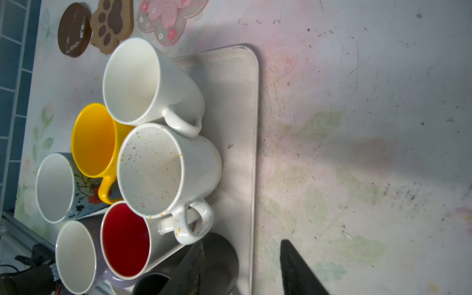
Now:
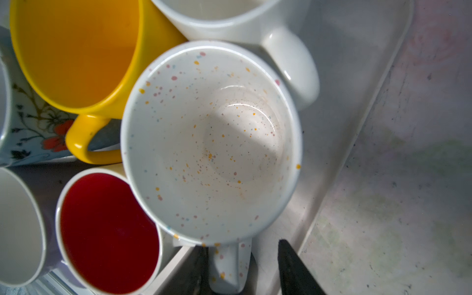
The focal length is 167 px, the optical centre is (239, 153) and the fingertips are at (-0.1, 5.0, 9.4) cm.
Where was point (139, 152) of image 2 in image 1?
[129, 188]
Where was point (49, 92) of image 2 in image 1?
[87, 172]
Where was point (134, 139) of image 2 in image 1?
[124, 182]
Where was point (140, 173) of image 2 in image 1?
[131, 198]
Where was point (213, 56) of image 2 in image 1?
[142, 131]
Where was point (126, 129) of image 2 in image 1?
[119, 178]
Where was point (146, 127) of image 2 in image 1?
[130, 176]
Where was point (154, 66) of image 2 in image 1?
[122, 146]
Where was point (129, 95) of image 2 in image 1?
[117, 162]
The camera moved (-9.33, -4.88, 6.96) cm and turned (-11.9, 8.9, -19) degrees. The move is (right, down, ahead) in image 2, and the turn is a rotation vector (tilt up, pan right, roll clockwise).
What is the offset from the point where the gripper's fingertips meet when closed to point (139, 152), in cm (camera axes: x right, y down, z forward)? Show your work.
Same point in image 1: (129, 188)
Lens distortion: small
With the camera's turn undone = (129, 188) rotated by (11.9, -8.9, 19) degrees = (87, 109)
Parallax in x = 87 − 139 = -52 px
Pixels from centre = 87 − 239 = -152 px
Depth = (focal length × move right − pixels from centre × move ahead) ÷ parallax = (167 × (-9.33) − (-152) × 6.96) ÷ (-52) = (-1558.11 − (-1057.92)) ÷ (-52) = -500.19 ÷ (-52) = 9.6 cm
Right of the camera = (x − centre x) × depth ÷ focal length = (139 − 239) × 9.6 ÷ 167 = -5.7 cm
Down from the camera = (y − centre y) × depth ÷ focal length = (152 − 153) × 9.6 ÷ 167 = -0.1 cm
Offset = (right, down, depth) − fingertips = (-5.7, -0.1, 9.6) − (-0.1, 5.0, 9.4) = (-5.6, -5.1, 0.2) cm
Would the fingertips close on that exact spot? no
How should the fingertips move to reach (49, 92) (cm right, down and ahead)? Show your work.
Same point in image 1: (87, 172)
Lens distortion: small, but non-square pixels can throw off triangulation
Estimated depth ≈ 8.9 cm
Right of the camera ≈ -10.2 cm
Down from the camera ≈ -3.1 cm
Offset = (right, down, depth) − fingertips = (-10.2, -3.1, 8.9) − (-0.1, 5.0, 9.4) = (-10.1, -8.1, -0.5) cm
Would the fingertips close on that exact spot? no
